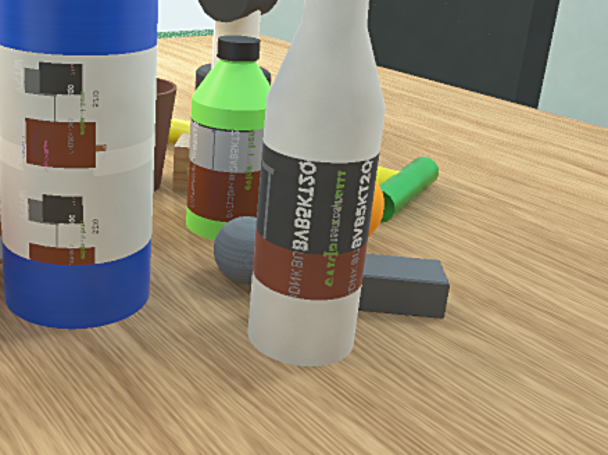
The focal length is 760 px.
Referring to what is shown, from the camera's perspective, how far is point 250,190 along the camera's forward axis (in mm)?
534

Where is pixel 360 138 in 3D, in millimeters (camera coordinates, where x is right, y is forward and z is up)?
(27, 367, 43)

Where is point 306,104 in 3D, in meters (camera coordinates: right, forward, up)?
(0.001, 0.358, 0.058)

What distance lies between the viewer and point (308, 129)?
14.19 inches

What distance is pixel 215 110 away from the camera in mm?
507

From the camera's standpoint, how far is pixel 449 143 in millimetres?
829

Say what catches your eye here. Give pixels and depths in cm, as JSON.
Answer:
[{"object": "bottle", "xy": [226, 138], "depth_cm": 51.3}]

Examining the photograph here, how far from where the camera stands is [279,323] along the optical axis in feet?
1.328

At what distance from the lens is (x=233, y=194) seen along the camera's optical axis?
1.740 ft

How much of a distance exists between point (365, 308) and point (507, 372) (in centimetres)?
8.7

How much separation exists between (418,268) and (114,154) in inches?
7.96

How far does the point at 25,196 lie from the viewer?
15.25 inches

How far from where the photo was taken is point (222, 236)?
0.471m
